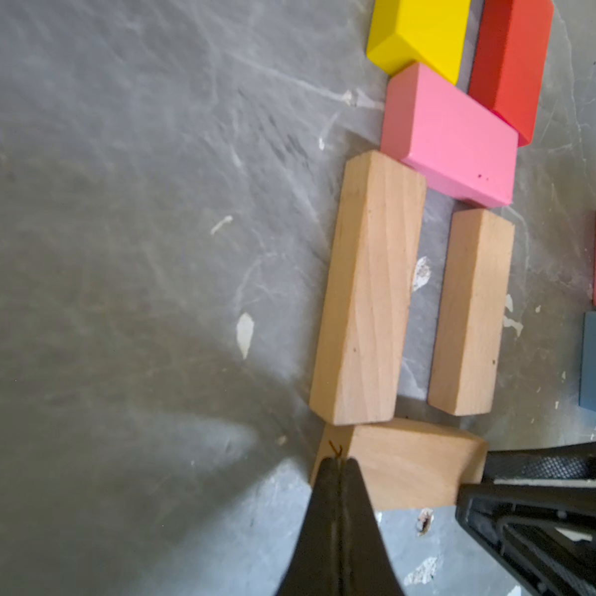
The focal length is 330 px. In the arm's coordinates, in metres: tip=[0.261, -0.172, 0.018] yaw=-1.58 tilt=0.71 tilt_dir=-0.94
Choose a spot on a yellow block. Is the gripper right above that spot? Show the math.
Yellow block: at (417, 30)
Going straight down, the gripper lands at: (309, 454)
Offset right in the image ≈ 0.030 m
Offset up in the image ≈ 0.123 m
Image right, in the arm's axes = (cos(yaw), sin(yaw)) = (cos(-1.58), sin(-1.58)) = (-0.009, -1.000)
Image up, in the arm's axes = (-sin(yaw), cos(yaw)) = (1.000, -0.009)
Move = offset right × image right + offset up × image up = 0.030 × (-0.009, -1.000) + 0.123 × (1.000, -0.009) = (0.123, -0.031) m
New position = tip + move = (0.261, -0.172) + (0.123, -0.031) = (0.384, -0.203) m
Distance to move = √(0.123² + (-0.031)²) = 0.127 m
Lined up (within 0.02 m)? 0.127 ≥ 0.02, so no
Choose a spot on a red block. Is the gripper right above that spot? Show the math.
Red block: at (517, 21)
Going straight down, the gripper lands at: (309, 454)
Offset right in the image ≈ 0.087 m
Offset up in the image ≈ 0.147 m
Image right, in the arm's axes = (cos(yaw), sin(yaw)) = (cos(-1.58), sin(-1.58)) = (-0.009, -1.000)
Image up, in the arm's axes = (-sin(yaw), cos(yaw)) = (1.000, -0.009)
Move = offset right × image right + offset up × image up = 0.087 × (-0.009, -1.000) + 0.147 × (1.000, -0.009) = (0.146, -0.088) m
New position = tip + move = (0.261, -0.172) + (0.146, -0.088) = (0.407, -0.260) m
Distance to move = √(0.146² + (-0.088)²) = 0.170 m
Lined up (within 0.02 m)? 0.170 ≥ 0.02, so no
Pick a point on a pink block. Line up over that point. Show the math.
Pink block: at (444, 135)
Going straight down, the gripper lands at: (309, 454)
Offset right in the image ≈ 0.043 m
Offset up in the image ≈ 0.097 m
Image right, in the arm's axes = (cos(yaw), sin(yaw)) = (cos(-1.58), sin(-1.58)) = (-0.009, -1.000)
Image up, in the arm's axes = (-sin(yaw), cos(yaw)) = (1.000, -0.009)
Move = offset right × image right + offset up × image up = 0.043 × (-0.009, -1.000) + 0.097 × (1.000, -0.009) = (0.097, -0.044) m
New position = tip + move = (0.261, -0.172) + (0.097, -0.044) = (0.358, -0.216) m
Distance to move = √(0.097² + (-0.044)²) = 0.107 m
Lined up already (within 0.02 m)? 0.107 ≥ 0.02, so no
